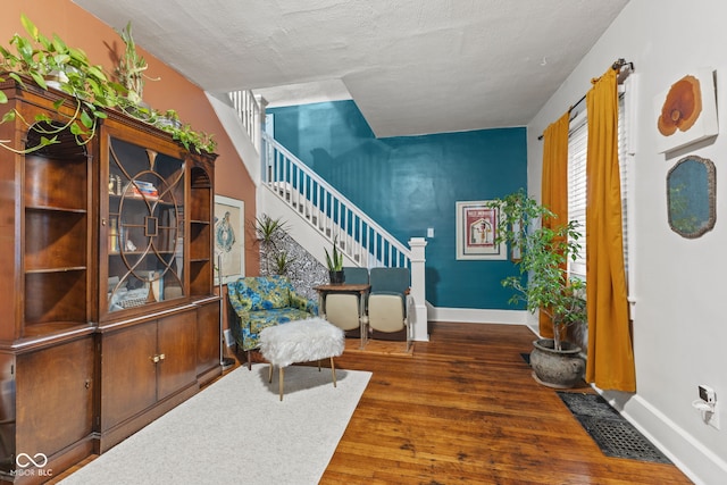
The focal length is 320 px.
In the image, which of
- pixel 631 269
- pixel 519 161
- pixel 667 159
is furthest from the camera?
pixel 519 161

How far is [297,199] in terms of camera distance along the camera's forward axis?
4.82 metres

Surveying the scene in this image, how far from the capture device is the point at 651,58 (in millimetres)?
1939

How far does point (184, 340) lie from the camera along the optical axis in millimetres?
2422

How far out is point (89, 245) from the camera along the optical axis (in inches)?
72.1

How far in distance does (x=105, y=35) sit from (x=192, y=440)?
2919 mm

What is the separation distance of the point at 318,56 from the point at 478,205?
3.16 m

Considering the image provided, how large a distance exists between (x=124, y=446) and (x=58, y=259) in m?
1.16

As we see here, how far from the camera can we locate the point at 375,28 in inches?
95.0

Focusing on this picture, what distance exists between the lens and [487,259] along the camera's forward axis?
15.8ft

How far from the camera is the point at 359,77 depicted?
3.20m

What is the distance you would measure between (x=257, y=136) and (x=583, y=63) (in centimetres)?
382

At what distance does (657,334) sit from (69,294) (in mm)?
3508

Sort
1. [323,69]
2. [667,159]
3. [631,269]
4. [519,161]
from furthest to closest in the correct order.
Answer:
1. [519,161]
2. [323,69]
3. [631,269]
4. [667,159]

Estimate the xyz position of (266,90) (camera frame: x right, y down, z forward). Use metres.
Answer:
(-1.57, -2.45, 5.13)

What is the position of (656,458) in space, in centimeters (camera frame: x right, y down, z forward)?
(160, 118, 175)

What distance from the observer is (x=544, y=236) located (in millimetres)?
2633

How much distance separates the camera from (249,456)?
1776 millimetres

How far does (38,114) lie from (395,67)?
2.59 metres

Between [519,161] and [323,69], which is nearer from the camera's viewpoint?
[323,69]

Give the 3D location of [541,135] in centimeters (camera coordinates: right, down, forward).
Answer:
(217, -130, 389)

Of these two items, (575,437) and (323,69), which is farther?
(323,69)

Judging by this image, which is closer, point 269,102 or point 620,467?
point 620,467
